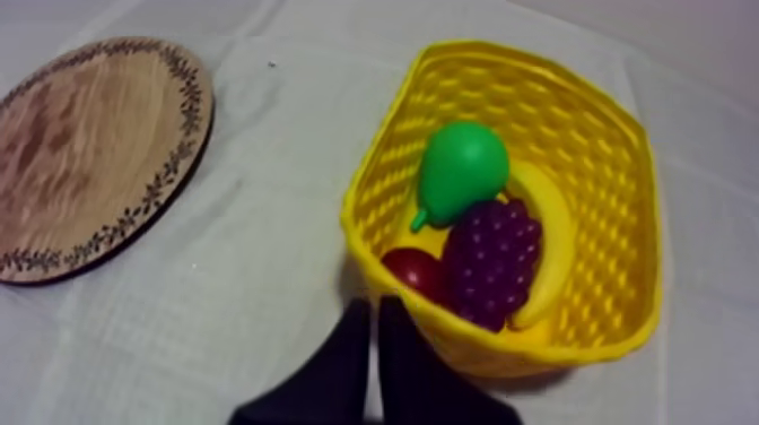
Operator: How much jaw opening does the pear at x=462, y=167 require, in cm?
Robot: Roughly 6.1 centimetres
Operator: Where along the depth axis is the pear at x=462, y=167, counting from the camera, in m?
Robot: Roughly 0.290 metres
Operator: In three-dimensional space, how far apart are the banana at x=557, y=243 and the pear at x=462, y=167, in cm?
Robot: Roughly 9.1 centimetres
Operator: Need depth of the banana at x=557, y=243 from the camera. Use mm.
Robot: Roughly 305 millimetres
